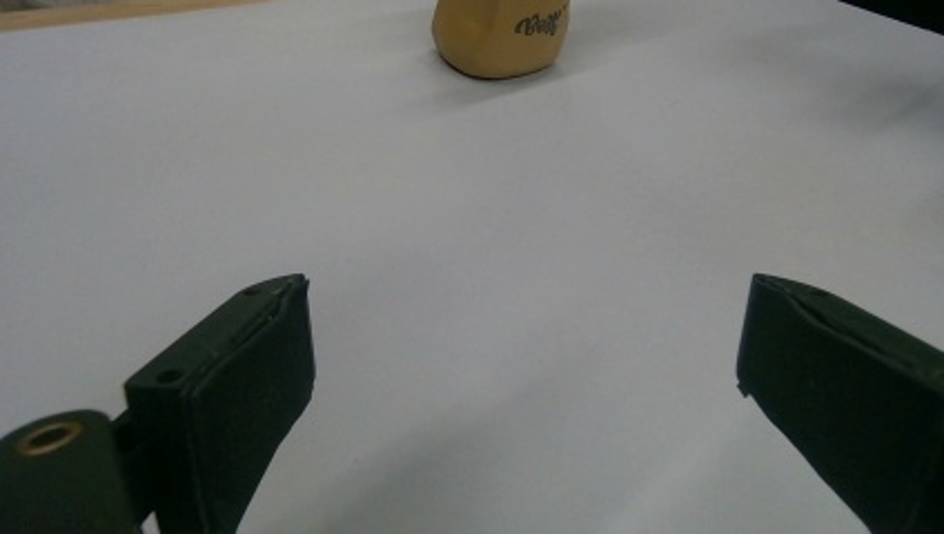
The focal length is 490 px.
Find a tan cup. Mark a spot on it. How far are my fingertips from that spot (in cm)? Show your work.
Where the fingertips would meet: at (513, 299), depth ≈ 11.4 cm
Tan cup: at (499, 36), depth ≈ 27.5 cm
Ahead = object depth − fingertip depth = 27.5 − 11.4 = 16.1 cm
Right of the fingertips ≈ 0.6 cm
Down from the fingertips ≈ -13.9 cm
Straight-line distance = √(ahead² + right² + down²) = √(16.1² + 0.6² + (-13.9)²) = 21.3 cm
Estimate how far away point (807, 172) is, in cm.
26.1
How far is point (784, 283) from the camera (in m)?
0.085
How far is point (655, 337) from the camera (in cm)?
17.3
